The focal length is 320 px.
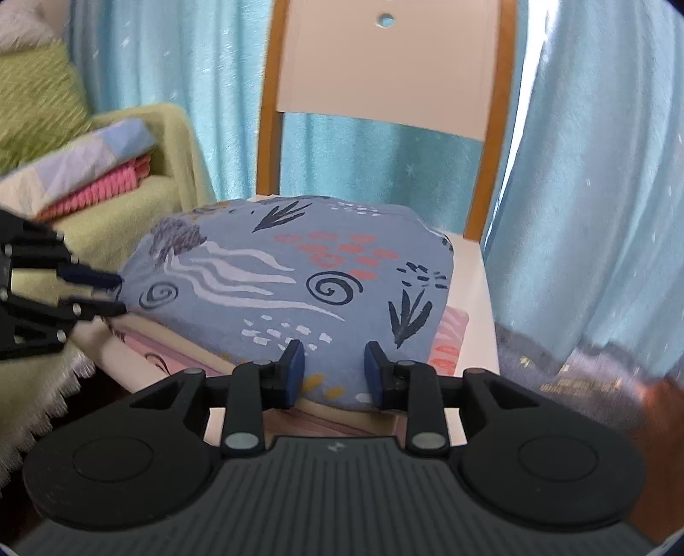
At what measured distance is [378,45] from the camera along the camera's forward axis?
38.1cm

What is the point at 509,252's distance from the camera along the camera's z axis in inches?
26.76

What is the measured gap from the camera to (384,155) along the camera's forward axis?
2.312 ft

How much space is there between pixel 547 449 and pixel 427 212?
0.728 meters

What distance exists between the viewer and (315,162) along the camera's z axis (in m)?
0.748

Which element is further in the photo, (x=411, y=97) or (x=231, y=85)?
(x=231, y=85)

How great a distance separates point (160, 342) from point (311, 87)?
17.39 inches

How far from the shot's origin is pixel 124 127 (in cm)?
52.8

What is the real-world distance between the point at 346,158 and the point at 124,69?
0.774m

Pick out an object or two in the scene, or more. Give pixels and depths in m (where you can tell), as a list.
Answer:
- white backrest (385, 64): 0.395 m
- blue garment (299, 278)
- green armchair (128, 214): 0.509 m

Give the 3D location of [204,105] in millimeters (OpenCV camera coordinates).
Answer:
(-338, -434, 640)

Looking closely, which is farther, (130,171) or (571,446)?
(130,171)

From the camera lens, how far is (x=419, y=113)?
42.0 cm

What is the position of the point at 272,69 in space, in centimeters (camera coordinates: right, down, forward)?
(-11.7, -35.5, 43.5)

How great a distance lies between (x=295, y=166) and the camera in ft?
2.473

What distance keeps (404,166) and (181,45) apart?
0.683 metres

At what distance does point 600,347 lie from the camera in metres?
0.731

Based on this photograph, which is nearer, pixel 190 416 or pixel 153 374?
pixel 190 416
